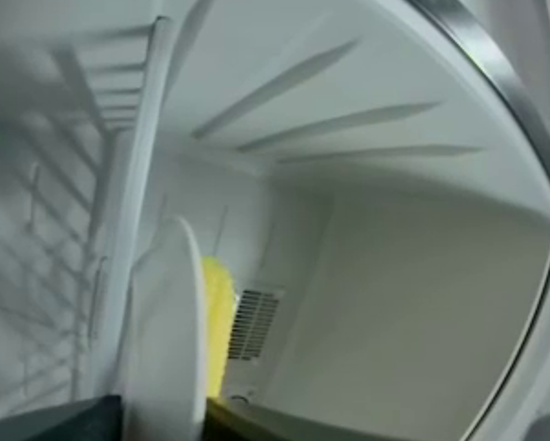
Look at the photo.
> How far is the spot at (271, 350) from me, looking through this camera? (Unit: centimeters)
32.3 cm
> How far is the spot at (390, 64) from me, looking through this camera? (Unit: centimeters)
8.5 cm
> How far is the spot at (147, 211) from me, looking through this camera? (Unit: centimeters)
23.4 cm
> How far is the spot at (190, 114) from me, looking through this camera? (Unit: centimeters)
16.3 cm
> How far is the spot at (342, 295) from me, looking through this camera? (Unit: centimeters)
29.4 cm
